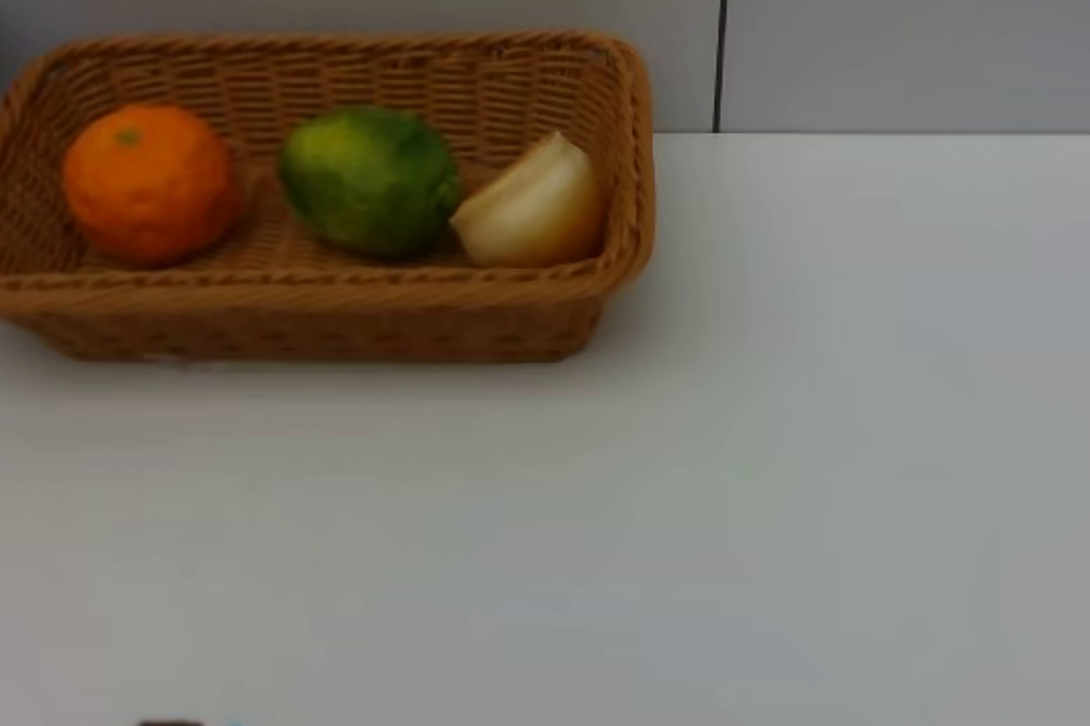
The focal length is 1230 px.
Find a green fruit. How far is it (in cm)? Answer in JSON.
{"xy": [370, 177], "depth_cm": 53.4}
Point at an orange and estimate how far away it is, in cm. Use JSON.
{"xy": [150, 187], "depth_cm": 53.4}
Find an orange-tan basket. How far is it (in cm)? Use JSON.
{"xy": [274, 296], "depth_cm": 48.2}
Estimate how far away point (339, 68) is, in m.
0.61
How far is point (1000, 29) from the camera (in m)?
0.64
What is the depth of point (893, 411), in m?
0.53
